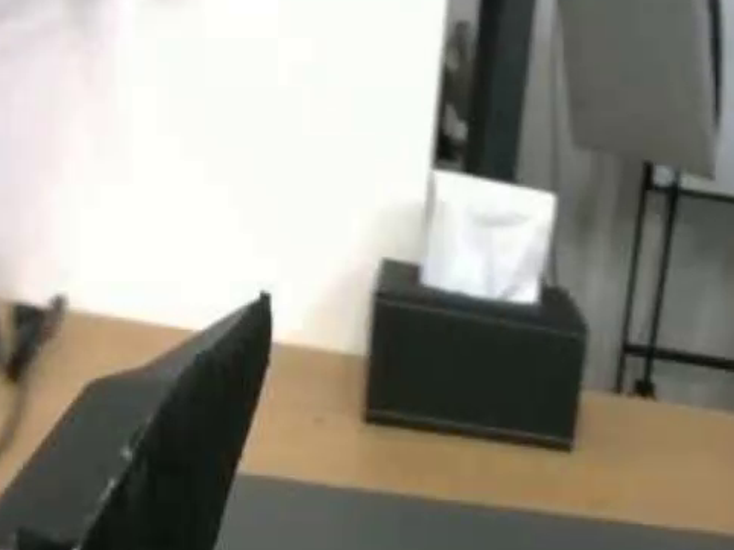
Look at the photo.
From where the picture was taken, point [593, 479] is about 24.4 inches away.
Point [719, 493] lies at roughly 24.3 inches from the camera.
The distance from the camera to point [499, 73] is 35.5 inches.
In this image, the depth of point [715, 134] is roughly 70.9 inches.
Point [716, 256] is at a depth of 113.8 inches.
From the viewpoint of this photo, point [537, 339] is 25.9 inches away.
